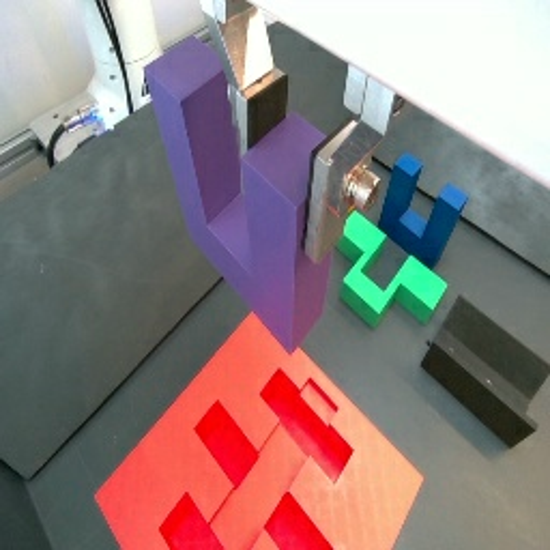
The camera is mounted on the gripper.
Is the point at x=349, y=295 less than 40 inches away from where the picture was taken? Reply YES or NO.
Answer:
YES
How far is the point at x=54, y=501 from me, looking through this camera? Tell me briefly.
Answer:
The z-distance from the camera to the point at x=54, y=501 is 369 millimeters.
